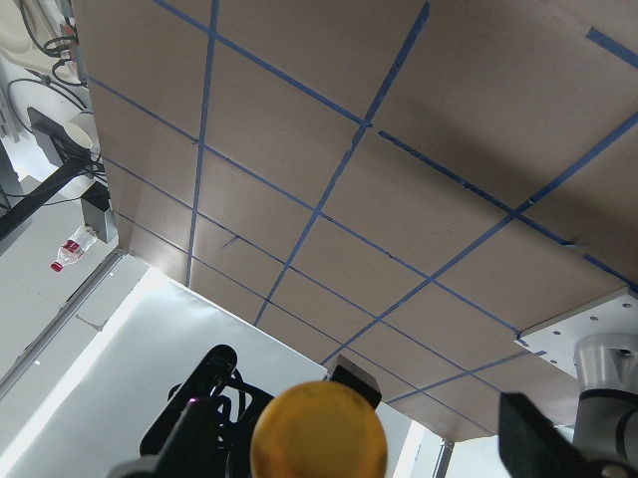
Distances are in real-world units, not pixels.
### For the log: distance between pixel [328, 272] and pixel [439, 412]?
635 mm

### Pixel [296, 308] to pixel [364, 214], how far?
495 mm

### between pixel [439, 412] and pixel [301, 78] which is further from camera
pixel [439, 412]

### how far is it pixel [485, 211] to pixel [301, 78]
316 mm

